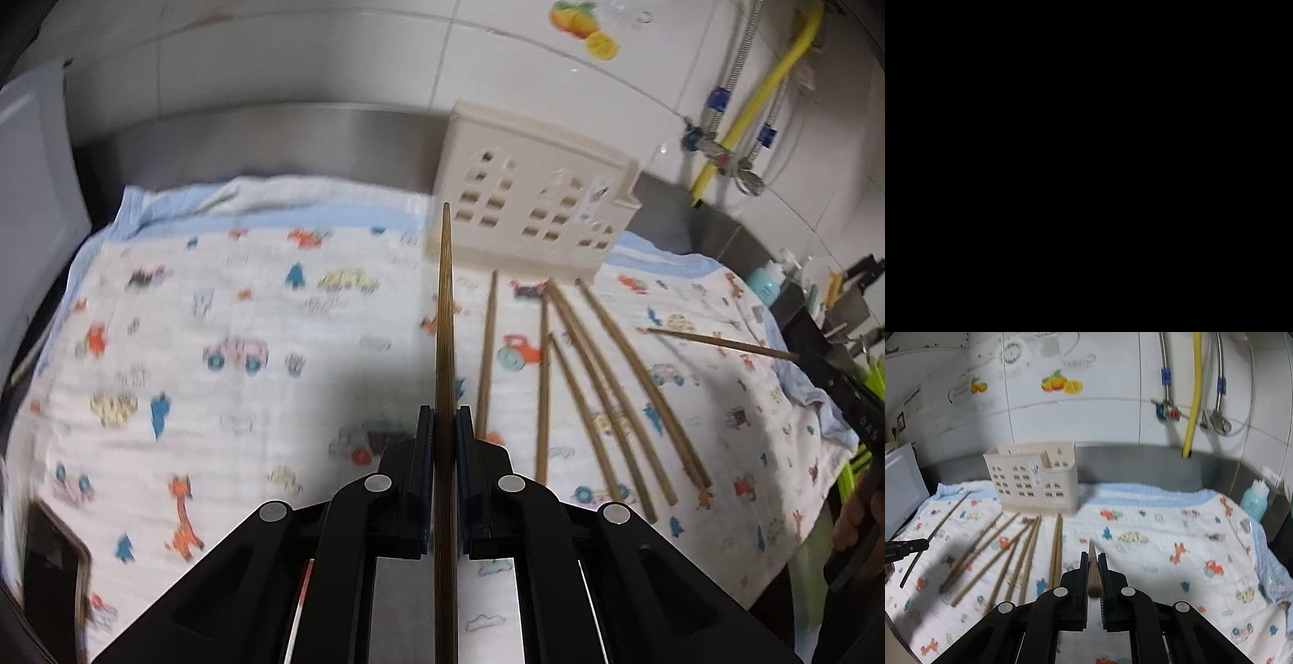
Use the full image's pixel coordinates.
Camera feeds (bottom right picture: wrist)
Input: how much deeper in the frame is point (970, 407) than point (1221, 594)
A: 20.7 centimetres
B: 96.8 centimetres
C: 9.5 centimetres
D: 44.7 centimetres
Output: A
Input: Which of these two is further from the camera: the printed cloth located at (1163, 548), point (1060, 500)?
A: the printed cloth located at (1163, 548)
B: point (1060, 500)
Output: B
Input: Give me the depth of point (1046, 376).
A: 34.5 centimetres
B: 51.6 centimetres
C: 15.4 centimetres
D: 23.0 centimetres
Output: A
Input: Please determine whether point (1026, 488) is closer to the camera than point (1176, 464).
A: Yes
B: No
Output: A
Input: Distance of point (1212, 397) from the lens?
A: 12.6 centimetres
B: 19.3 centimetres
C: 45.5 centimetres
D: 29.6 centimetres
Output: D
